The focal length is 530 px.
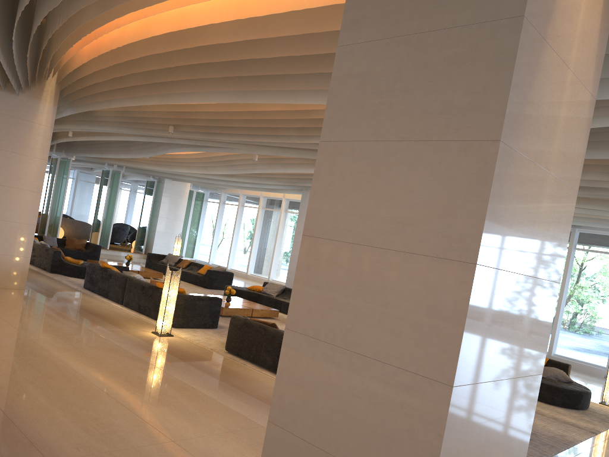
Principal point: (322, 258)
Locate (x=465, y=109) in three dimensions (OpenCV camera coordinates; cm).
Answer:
(75, -78, 277)

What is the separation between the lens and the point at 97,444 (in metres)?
4.08

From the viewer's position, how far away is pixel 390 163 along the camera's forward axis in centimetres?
305

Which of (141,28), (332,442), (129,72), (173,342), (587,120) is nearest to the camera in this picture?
(332,442)

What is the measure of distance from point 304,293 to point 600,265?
39.4ft

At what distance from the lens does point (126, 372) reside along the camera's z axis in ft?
19.9

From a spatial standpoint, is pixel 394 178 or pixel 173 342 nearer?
pixel 394 178

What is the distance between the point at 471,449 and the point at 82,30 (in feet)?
22.7

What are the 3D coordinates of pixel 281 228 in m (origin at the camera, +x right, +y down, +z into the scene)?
(-1.64, -1.22, 20.96)

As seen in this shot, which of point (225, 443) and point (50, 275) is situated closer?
point (225, 443)

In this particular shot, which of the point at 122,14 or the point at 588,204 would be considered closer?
the point at 122,14

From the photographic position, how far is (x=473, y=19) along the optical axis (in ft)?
9.16

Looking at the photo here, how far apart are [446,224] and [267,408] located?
368cm

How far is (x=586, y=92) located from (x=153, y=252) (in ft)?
69.1

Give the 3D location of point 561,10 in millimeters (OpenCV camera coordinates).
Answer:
(1321, -1374, 2916)

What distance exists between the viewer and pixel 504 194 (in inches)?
108

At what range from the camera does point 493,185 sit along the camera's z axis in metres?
2.64

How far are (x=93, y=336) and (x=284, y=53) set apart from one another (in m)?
4.71

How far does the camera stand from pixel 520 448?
347 cm

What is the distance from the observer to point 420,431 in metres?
2.74

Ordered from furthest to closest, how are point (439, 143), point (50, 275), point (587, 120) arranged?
point (50, 275)
point (587, 120)
point (439, 143)

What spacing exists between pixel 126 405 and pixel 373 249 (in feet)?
10.7

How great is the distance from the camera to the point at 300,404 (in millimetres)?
3317
